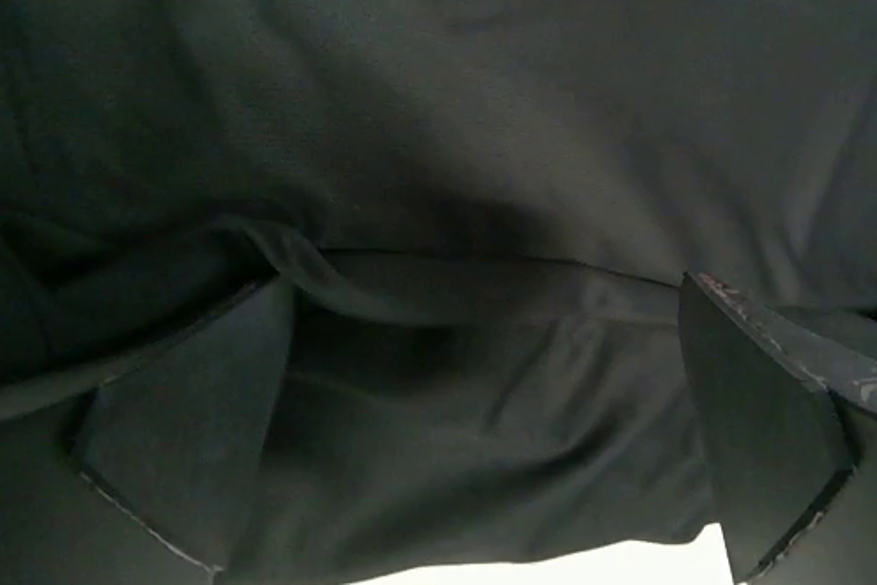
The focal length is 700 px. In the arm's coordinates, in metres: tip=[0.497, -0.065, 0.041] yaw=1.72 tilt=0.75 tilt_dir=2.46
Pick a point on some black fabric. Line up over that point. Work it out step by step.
Black fabric: pixel (462, 55)
Going straight down, the gripper lands at: (420, 239)
Gap right in the picture ≈ 0.010 m
Gap up in the picture ≈ 0.044 m
Picture right, in the arm's axes = (cos(yaw), sin(yaw)) = (cos(1.72), sin(1.72)) = (-0.149, 0.989)
Picture up, in the arm's axes = (-sin(yaw), cos(yaw)) = (-0.989, -0.149)
Move = gap right × picture right + gap up × picture up = 0.010 × (-0.149, 0.989) + 0.044 × (-0.989, -0.149) = (-0.045, 0.003) m
Goal = tip + move = (0.497, -0.065) + (-0.045, 0.003) = (0.452, -0.062) m
Length of the move = √((-0.045)² + 0.003²) = 0.045 m
Lined up already (within 0.02 m)? 0.045 ≥ 0.02, so no
